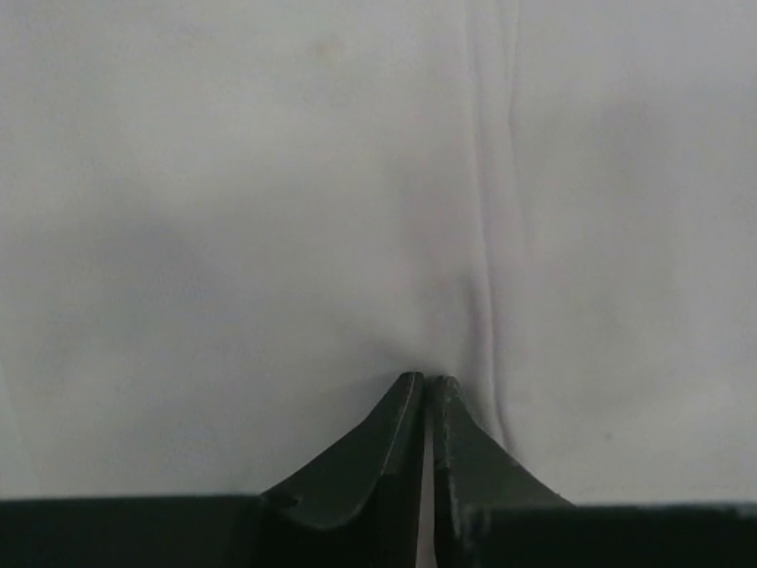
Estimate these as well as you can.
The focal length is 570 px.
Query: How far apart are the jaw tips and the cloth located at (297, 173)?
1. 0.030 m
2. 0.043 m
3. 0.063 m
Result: 3
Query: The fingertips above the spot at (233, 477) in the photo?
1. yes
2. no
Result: 1
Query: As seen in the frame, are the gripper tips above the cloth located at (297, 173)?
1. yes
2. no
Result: 2
